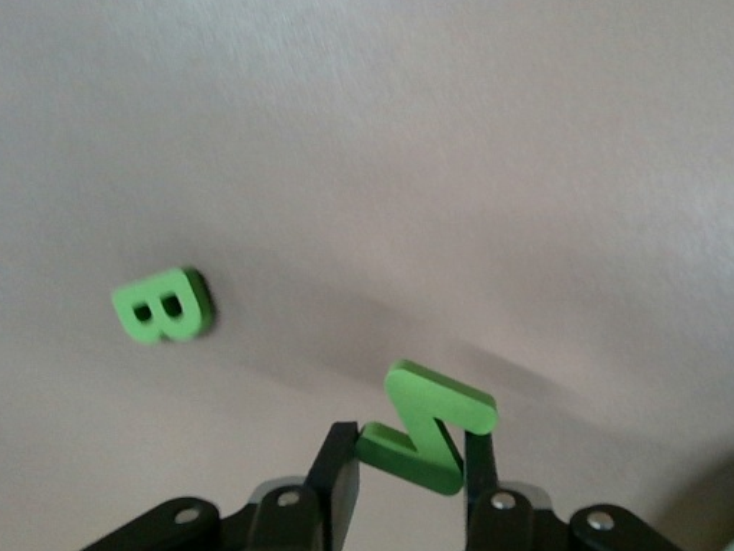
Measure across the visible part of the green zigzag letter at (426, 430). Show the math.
Actual size ≈ 3.0 cm
Edge pixels: (406, 480), (449, 378)
Size in the image = √((449 - 406)² + (480 - 378)²) = 111 px
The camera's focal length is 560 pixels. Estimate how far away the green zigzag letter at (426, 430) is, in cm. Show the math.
Distance from the camera = focal length × actual size / size in the image = 560 × 3.0 / 111 = 15.1 cm
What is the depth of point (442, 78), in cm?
18.5
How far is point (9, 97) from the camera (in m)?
0.199
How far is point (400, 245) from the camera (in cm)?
19.6
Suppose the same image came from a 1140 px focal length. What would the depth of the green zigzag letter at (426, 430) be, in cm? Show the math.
Distance from the camera = focal length × actual size / size in the image = 1140 × 3.0 / 111 = 30.8 cm
